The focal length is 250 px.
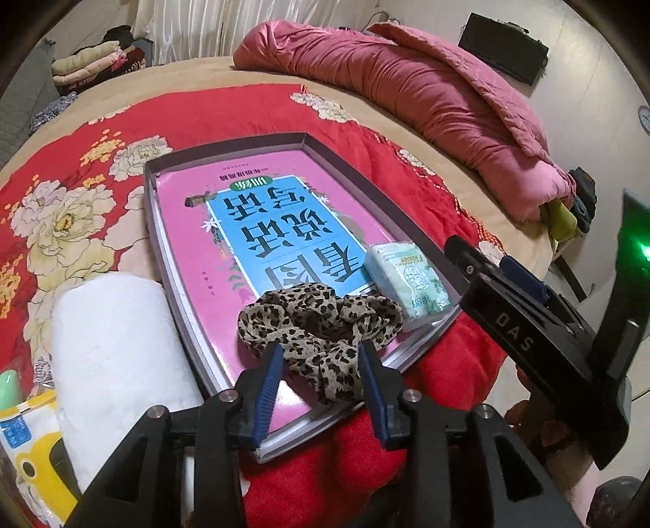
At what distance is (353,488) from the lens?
4.70 inches

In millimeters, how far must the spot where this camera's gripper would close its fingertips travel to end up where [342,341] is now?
20

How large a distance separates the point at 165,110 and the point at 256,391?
563 mm

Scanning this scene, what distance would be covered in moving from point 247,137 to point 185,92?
385mm

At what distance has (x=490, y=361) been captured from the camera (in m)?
0.20

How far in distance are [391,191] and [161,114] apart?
46.7cm

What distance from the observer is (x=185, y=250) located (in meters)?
0.19

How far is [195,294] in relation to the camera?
0.564 feet

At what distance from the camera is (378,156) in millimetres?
357

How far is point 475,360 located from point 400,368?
100 millimetres

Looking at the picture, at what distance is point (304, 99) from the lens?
0.49 metres

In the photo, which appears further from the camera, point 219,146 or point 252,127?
point 252,127

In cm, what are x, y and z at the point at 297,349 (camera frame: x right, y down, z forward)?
(-1.4, 3.8, 13.9)

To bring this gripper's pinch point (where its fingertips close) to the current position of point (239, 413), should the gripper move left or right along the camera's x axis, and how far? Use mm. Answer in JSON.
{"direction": "left", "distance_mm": 27}

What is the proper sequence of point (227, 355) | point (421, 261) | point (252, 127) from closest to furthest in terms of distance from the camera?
point (227, 355) → point (421, 261) → point (252, 127)

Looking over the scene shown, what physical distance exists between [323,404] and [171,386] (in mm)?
88

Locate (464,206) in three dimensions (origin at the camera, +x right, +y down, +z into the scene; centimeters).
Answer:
(24.5, -13.2, 36.6)

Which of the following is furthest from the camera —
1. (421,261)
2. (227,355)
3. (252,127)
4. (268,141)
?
(252,127)

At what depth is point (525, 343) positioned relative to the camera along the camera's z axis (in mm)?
77

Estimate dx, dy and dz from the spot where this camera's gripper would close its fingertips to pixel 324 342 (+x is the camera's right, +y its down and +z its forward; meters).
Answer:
(0.002, 0.002, 0.021)

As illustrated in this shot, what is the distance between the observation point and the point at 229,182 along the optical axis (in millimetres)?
250

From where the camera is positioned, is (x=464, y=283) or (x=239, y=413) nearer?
(x=239, y=413)

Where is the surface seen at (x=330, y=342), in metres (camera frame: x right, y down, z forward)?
(0.006, 0.038, 0.160)

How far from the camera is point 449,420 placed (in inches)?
2.59

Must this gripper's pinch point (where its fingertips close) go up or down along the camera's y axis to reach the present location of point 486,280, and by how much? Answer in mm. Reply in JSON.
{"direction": "up", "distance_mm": 36}

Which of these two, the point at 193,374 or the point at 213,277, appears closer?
the point at 193,374

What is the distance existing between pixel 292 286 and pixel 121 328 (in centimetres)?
13.2
